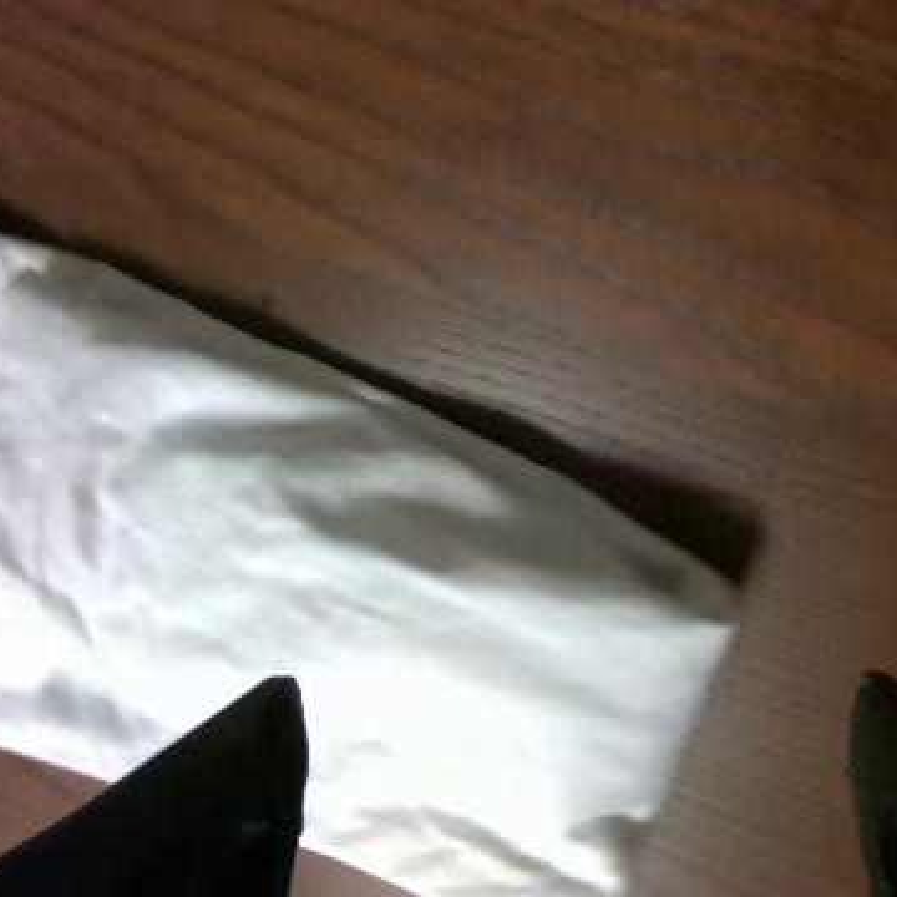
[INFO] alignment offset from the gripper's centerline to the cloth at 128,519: left by 5.6 inches / down by 2.2 inches
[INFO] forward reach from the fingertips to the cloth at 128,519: 5.9 inches
